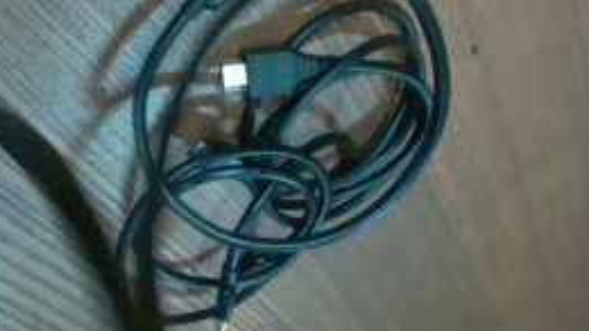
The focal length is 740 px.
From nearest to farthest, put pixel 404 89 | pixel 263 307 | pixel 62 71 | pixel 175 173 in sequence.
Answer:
1. pixel 62 71
2. pixel 175 173
3. pixel 404 89
4. pixel 263 307

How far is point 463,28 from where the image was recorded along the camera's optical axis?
390 millimetres

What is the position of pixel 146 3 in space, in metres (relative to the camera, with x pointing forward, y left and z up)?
(0.271, 0.056, 0.061)

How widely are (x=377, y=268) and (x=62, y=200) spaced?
9.56 inches

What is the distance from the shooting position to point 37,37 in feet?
0.826

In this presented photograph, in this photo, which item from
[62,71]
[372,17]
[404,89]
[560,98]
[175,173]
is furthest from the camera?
[560,98]

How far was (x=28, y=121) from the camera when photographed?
10.70 inches

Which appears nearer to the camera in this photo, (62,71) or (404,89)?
(62,71)

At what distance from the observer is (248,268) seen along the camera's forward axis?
1.293 ft

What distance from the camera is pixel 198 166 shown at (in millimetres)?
320

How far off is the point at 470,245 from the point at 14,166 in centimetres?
35.0

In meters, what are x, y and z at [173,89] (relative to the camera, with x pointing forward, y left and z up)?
(0.305, 0.051, 0.032)

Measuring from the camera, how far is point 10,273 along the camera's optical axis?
315 millimetres

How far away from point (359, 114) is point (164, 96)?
4.66 inches

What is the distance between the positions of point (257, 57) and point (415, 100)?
0.104m

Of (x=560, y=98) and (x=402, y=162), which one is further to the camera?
(x=560, y=98)

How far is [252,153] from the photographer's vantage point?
1.060 feet

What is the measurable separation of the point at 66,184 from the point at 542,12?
27.0cm

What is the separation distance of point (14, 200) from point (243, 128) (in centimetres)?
10.8

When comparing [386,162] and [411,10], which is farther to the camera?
[386,162]

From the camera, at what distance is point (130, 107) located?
11.72 inches

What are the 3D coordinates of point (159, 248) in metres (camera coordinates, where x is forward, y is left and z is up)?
(0.361, 0.067, -0.041)

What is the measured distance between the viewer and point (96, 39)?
0.268 metres
